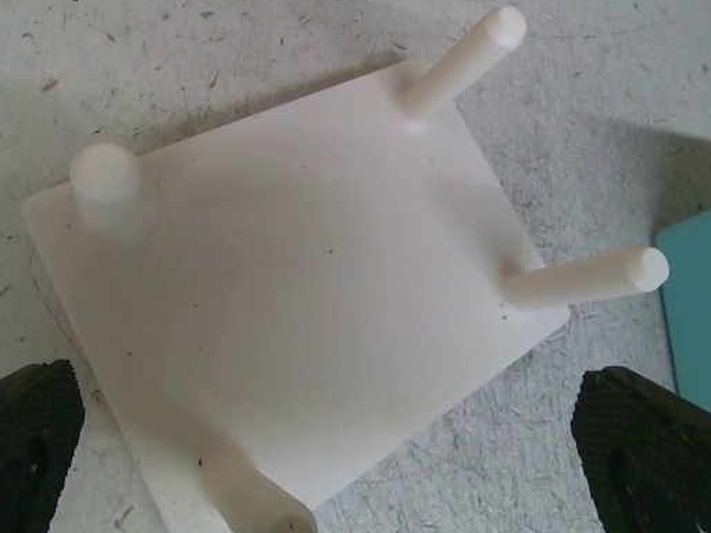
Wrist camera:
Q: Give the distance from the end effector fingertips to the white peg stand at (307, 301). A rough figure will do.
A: 3 inches.
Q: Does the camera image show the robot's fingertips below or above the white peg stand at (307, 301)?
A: Below.
